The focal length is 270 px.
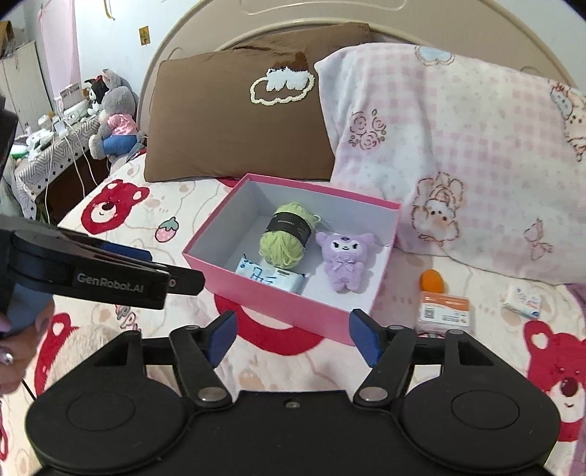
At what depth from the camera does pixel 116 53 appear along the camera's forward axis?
84.0 cm

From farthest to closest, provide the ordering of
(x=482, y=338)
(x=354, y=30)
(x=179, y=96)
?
(x=179, y=96)
(x=354, y=30)
(x=482, y=338)

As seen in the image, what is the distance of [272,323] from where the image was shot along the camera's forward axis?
0.422m

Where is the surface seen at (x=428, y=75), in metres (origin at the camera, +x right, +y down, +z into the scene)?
(0.231, -0.302, 0.348)

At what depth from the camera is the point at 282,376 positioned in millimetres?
362

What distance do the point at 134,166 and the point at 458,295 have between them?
0.987m

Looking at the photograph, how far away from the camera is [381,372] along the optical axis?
2.59 inches

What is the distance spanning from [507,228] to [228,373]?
51.5 centimetres

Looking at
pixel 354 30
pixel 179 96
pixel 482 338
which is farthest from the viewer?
pixel 179 96

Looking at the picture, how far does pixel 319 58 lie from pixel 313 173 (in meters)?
0.253

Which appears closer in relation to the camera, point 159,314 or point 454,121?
point 454,121

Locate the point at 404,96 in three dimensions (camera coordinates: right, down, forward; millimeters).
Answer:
(186, -262, 372)

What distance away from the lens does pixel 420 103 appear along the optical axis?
0.369 meters

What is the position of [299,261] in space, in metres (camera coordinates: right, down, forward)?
(0.013, 0.013, 0.489)

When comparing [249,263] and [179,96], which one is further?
[179,96]

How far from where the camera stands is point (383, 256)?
0.473 m

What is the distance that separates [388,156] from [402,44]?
0.227m

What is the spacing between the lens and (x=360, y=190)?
1.487 feet

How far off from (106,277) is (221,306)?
14.23 inches

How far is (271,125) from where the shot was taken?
542mm

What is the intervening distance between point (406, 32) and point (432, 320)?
54.4 cm

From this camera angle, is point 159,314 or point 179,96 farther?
point 179,96

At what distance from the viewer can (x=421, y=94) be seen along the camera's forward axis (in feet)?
1.197
